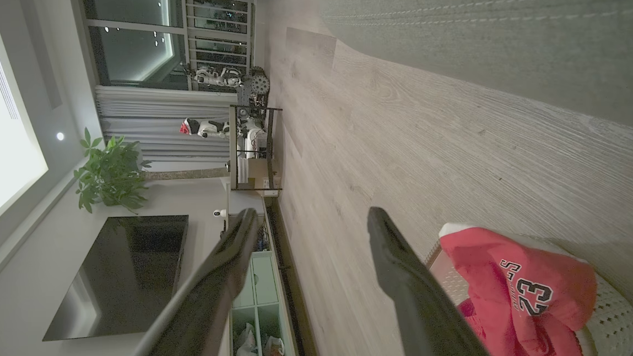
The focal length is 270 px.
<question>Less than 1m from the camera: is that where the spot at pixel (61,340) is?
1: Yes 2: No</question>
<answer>2</answer>
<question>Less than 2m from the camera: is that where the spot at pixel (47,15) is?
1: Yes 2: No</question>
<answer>2</answer>
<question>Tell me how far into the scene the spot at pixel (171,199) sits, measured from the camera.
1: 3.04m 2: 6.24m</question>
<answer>1</answer>
